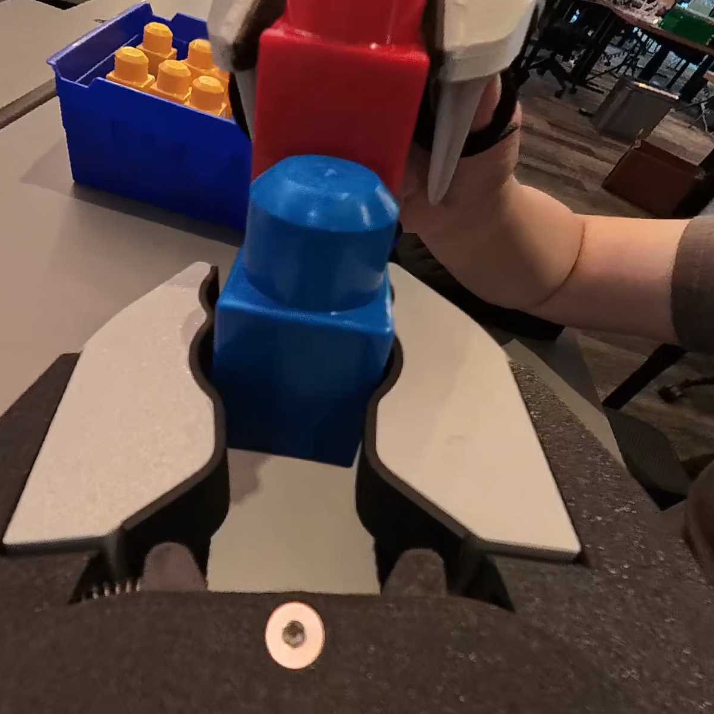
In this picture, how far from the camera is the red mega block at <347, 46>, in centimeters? roughly 8.2 cm
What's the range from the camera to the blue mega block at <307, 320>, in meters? roughly 0.085 m
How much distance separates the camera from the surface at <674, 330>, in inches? roughly 16.0 in
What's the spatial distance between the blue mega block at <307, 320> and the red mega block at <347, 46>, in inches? roughly 2.0 in
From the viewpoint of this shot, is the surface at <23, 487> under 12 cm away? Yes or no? yes
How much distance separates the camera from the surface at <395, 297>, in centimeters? roughly 11.3 cm
